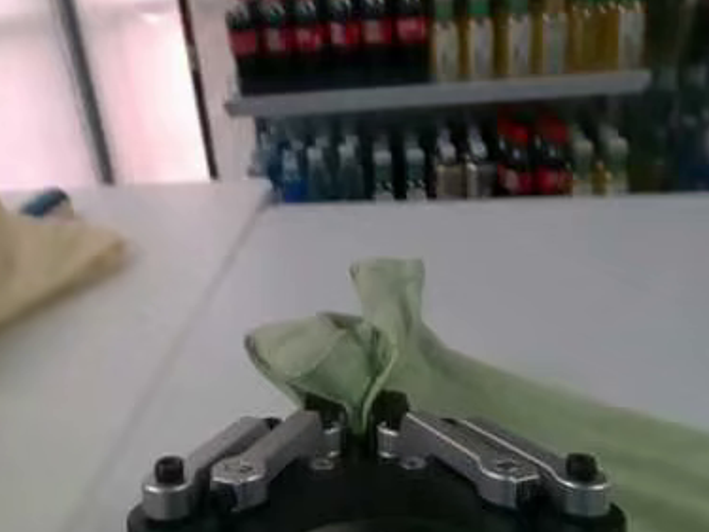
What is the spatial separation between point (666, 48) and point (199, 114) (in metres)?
0.929

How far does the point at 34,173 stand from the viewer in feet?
7.156

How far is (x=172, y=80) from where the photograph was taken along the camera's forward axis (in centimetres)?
204.1

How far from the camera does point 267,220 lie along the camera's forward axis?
58.9 centimetres

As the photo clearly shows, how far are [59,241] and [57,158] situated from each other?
1875 millimetres

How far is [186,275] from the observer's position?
50.7cm

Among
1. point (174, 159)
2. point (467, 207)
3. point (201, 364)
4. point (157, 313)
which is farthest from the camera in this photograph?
point (174, 159)

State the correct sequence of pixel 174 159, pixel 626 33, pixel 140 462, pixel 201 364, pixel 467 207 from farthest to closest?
pixel 174 159, pixel 626 33, pixel 467 207, pixel 201 364, pixel 140 462

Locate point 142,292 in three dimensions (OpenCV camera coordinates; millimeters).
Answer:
(-169, 21, 488)

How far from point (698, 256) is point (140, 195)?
0.536m

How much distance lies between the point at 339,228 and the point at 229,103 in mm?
923

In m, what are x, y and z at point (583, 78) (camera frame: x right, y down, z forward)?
(0.465, -0.382, 1.290)

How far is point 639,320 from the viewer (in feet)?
1.344

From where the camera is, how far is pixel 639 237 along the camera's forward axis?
504mm

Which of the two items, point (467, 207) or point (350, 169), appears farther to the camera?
point (350, 169)

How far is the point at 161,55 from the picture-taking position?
201.0 centimetres

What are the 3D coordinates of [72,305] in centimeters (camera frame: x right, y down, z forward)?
(-22.2, 3.1, 47.8)

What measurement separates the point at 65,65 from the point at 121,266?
70.21 inches

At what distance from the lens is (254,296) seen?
473mm

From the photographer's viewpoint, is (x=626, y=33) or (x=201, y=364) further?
(x=626, y=33)

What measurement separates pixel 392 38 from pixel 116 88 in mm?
1179

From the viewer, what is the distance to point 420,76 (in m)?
1.349

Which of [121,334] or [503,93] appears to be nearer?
[121,334]
